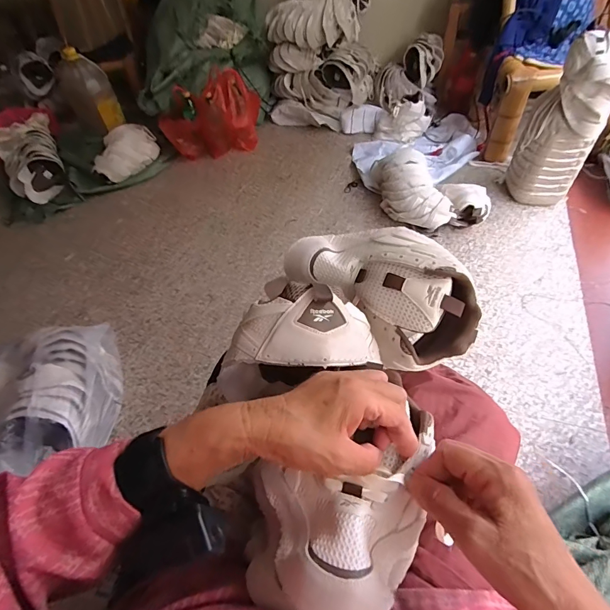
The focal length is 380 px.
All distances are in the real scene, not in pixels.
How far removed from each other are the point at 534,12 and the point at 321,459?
1.76 meters

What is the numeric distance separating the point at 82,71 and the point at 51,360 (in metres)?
1.21

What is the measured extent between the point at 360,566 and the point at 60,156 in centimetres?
169.6

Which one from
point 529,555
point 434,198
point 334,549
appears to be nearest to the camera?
point 529,555

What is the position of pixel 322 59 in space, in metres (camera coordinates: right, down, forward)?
(0.079, -1.076, 1.671)

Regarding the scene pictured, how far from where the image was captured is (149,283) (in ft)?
3.83

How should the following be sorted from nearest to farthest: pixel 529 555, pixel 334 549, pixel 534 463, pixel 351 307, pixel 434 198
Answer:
1. pixel 529 555
2. pixel 334 549
3. pixel 351 307
4. pixel 534 463
5. pixel 434 198

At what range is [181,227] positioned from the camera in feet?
4.34

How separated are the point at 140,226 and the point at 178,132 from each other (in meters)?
0.42

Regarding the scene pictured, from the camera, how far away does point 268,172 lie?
1.52 m

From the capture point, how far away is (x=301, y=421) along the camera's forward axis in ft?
0.85

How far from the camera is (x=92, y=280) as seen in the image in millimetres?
1193

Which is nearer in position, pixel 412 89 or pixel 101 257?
pixel 101 257

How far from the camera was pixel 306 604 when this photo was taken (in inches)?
10.06

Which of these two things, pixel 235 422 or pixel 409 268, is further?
pixel 409 268

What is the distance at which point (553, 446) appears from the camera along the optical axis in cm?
80.6

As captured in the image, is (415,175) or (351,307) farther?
(415,175)

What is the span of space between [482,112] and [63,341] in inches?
65.60

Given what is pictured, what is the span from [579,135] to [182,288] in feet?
4.07

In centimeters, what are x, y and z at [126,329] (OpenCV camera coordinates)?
(-49.8, 6.8, 106.5)

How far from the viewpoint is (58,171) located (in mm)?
1434

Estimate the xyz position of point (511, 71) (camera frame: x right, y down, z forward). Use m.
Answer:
(0.693, -0.783, 1.278)

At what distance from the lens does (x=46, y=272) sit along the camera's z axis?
1.21 m
